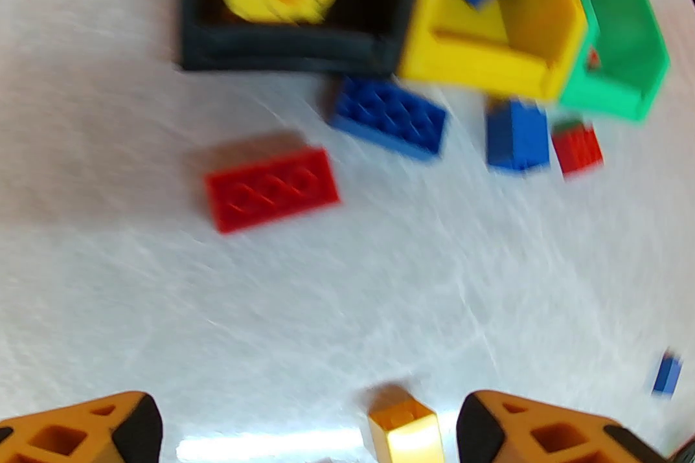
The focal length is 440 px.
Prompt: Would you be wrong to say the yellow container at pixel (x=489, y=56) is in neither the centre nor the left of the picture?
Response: no

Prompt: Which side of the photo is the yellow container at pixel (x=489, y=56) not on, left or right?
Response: left

